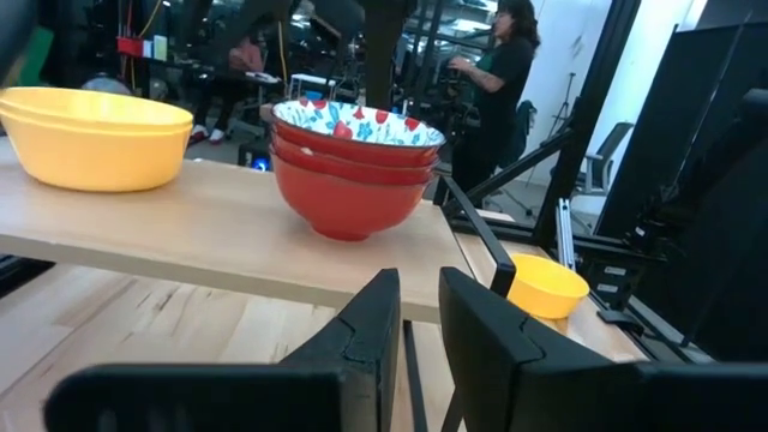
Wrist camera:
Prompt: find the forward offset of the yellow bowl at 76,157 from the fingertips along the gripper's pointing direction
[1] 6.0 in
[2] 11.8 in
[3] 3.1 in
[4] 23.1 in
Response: [1] 6.0 in

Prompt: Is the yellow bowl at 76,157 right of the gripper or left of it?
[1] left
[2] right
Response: [1] left

